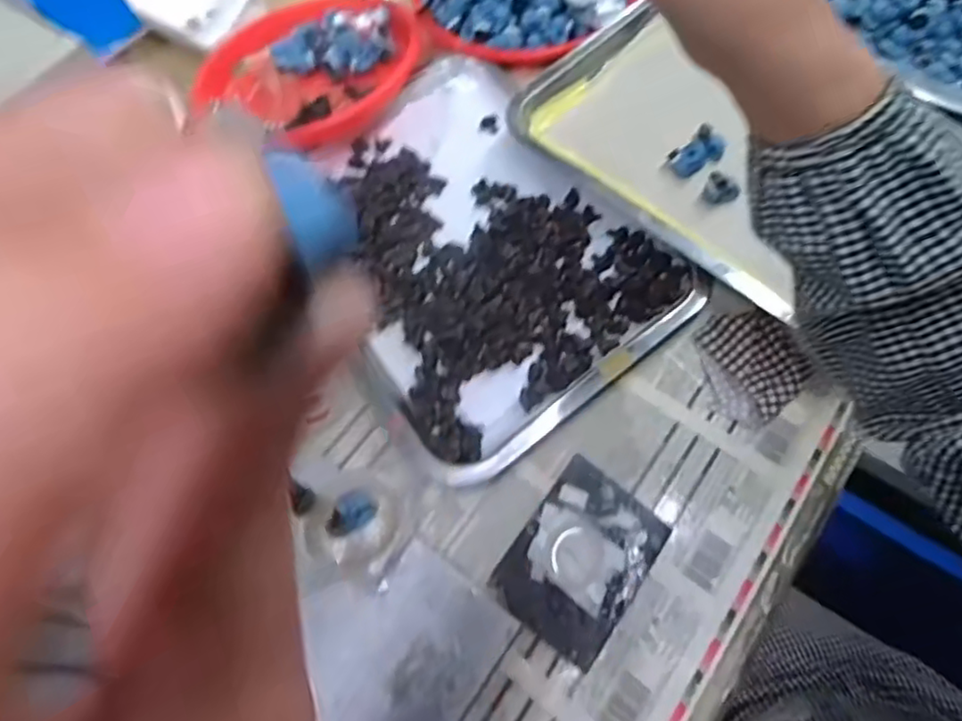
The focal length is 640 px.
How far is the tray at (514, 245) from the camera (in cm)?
52.3
